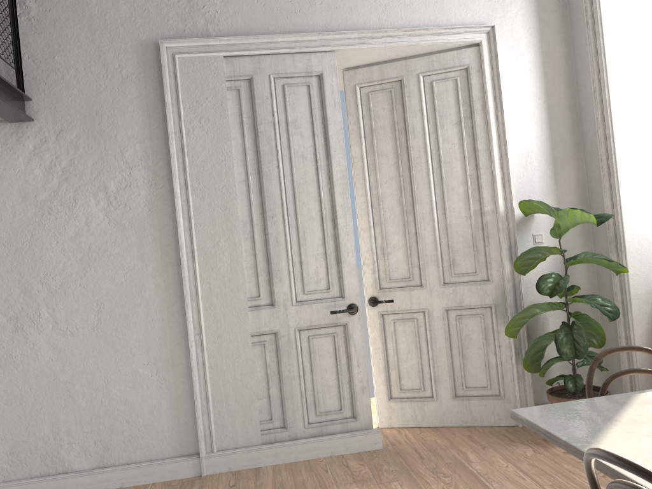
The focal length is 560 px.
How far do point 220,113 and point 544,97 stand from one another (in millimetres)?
2375

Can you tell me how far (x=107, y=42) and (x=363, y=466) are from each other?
3268 mm

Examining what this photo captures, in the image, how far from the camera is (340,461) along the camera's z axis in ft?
12.4

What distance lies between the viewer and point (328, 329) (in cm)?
398

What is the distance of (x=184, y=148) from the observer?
3.82 meters

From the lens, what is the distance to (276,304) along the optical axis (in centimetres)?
391

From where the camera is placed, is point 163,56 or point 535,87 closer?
point 163,56

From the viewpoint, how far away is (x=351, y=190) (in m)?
44.7

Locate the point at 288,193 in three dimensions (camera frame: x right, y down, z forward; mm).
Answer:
(-261, -389, 3958)

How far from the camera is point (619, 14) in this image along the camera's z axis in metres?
3.88

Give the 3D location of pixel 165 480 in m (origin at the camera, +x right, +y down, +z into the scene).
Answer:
(-1.07, 1.53, 3.74)

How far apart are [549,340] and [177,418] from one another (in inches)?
102

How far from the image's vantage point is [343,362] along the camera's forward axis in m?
3.99

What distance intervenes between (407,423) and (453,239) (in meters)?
1.45

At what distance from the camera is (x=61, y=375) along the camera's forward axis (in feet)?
12.1

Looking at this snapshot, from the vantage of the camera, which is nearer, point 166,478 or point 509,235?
point 166,478

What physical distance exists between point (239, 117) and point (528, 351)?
2598 mm

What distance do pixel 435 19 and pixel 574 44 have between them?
107 cm

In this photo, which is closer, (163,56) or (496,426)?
(163,56)

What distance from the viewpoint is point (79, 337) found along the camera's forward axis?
371 cm

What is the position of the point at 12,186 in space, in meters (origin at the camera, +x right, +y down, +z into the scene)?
(-2.04, -0.41, 3.67)
